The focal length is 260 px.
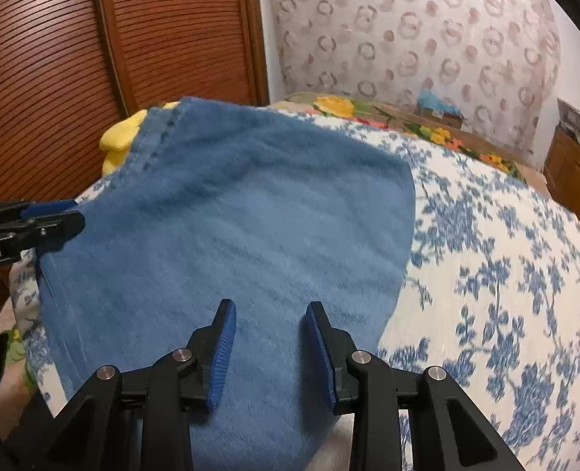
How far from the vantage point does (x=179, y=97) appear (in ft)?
2.71

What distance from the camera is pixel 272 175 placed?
0.18 m

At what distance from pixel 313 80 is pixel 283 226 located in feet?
7.11

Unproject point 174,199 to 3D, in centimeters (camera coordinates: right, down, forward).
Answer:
(-8.4, -2.7, 17.4)

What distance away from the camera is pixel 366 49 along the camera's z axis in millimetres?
1508

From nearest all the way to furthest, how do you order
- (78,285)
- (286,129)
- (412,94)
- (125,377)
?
(125,377) → (78,285) → (286,129) → (412,94)

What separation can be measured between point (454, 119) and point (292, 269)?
73.14 inches

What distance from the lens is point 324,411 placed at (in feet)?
0.32

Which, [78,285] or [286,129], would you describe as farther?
[286,129]

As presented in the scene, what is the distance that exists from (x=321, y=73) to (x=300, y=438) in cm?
224.8

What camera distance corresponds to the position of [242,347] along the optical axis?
11.4cm

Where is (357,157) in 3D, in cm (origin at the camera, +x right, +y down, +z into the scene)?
(4.8, -5.5, 17.2)

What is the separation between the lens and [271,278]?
0.14m

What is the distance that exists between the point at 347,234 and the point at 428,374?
10.2 cm

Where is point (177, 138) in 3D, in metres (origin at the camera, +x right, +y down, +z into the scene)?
(-0.101, -0.089, 0.208)

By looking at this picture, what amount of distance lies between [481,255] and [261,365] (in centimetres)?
19.1

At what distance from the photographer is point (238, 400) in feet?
0.32

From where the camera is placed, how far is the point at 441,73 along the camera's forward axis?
135.1 cm

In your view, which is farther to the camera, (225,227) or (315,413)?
(225,227)

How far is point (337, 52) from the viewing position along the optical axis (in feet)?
5.34

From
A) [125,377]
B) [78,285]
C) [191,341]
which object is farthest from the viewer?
[78,285]

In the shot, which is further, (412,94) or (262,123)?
(412,94)

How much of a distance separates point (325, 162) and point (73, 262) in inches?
7.87
